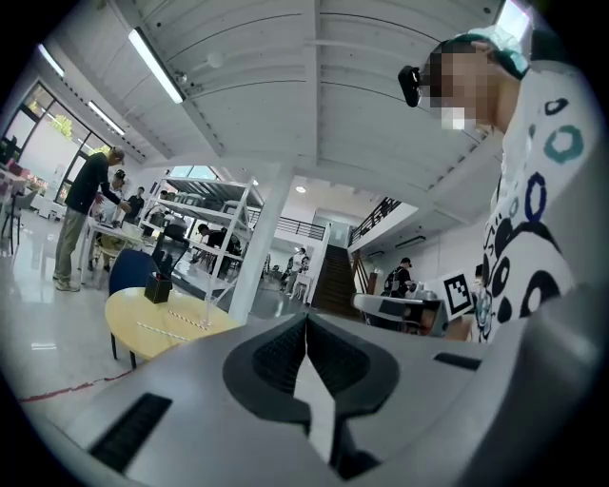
### Could you figure out which of the spot at pixel (416, 137) and the spot at pixel (376, 159) is farther away?
[a] the spot at pixel (376, 159)
[b] the spot at pixel (416, 137)
[a] the spot at pixel (376, 159)

### closer to camera: the spot at pixel (419, 253) or the spot at pixel (192, 149)?
[a] the spot at pixel (192, 149)
[b] the spot at pixel (419, 253)
[a] the spot at pixel (192, 149)

### Between the spot at pixel (419, 253) and the spot at pixel (416, 137), what's the distance?
[a] 6.1 meters
[b] 3.4 meters
[b] 3.4 meters

